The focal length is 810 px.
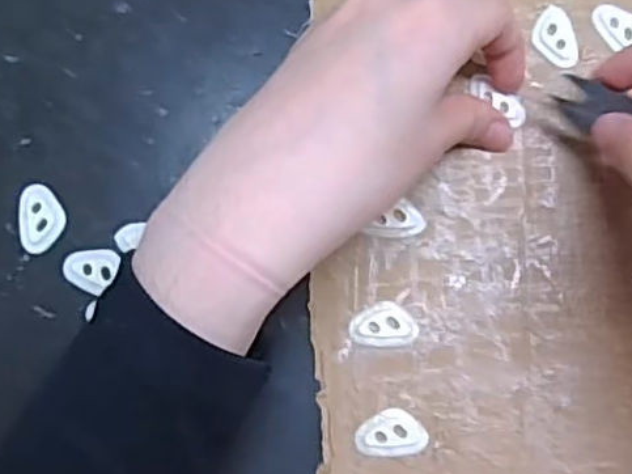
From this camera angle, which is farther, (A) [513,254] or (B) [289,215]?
(A) [513,254]

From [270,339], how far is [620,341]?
132mm

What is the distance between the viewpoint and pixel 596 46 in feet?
1.047

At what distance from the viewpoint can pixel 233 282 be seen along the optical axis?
23.4 cm

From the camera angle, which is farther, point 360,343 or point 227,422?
point 360,343

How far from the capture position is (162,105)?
32.7 cm

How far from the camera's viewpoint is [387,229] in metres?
0.311

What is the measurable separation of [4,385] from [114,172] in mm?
89

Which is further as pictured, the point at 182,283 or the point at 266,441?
the point at 266,441

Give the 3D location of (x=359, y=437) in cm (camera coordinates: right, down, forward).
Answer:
(1.6, 7.3, 29.9)

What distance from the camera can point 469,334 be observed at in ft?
1.004

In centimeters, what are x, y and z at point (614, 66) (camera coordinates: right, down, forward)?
(10.7, -6.1, 28.7)

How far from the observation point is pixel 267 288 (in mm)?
237

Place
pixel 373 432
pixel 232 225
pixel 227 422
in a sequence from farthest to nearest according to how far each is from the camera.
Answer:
pixel 373 432
pixel 227 422
pixel 232 225

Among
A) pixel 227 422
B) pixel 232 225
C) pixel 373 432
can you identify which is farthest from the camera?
pixel 373 432

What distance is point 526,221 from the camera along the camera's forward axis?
0.313 meters

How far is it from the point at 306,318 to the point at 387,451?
56 millimetres

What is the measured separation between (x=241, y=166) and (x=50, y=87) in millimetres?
125

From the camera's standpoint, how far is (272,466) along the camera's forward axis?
0.301 metres

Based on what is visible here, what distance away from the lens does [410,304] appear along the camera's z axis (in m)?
0.309

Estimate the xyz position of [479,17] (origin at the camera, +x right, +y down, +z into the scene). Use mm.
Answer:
(55, -74, 271)

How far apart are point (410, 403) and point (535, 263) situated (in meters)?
0.072

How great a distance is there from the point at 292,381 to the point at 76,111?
0.136 m
